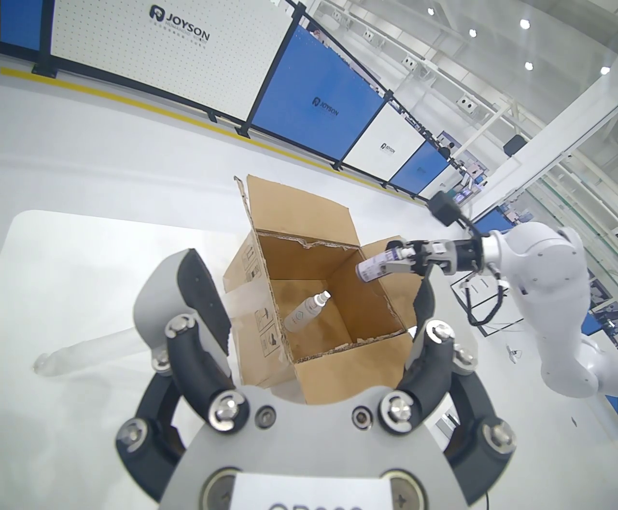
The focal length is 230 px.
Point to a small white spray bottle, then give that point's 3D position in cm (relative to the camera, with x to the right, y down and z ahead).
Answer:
(306, 313), at (-1.2, 11.4, 45.7)

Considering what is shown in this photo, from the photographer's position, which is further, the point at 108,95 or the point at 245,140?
the point at 245,140

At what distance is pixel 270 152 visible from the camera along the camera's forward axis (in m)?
2.37

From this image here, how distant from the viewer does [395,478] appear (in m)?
0.05

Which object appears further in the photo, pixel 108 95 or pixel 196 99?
pixel 196 99

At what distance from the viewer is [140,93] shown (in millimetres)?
1759

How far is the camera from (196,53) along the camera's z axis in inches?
64.52

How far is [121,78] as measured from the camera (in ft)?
5.19

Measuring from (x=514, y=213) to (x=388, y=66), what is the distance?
13.120 ft

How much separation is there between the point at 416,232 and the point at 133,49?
3684 millimetres

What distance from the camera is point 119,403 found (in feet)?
0.96

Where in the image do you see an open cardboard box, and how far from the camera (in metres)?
[338, 377], 0.322 metres

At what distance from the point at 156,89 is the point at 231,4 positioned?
2.751 ft

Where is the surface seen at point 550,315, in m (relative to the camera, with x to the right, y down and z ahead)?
(0.380, 0.096, 0.343)

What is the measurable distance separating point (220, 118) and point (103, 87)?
89.1cm

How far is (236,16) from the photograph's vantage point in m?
1.54

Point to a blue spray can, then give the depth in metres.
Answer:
(374, 268), 0.451 metres

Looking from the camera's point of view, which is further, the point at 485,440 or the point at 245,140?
the point at 245,140

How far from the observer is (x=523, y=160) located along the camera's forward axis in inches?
156.08

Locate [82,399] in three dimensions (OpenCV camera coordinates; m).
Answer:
(-0.299, 0.186, 0.274)
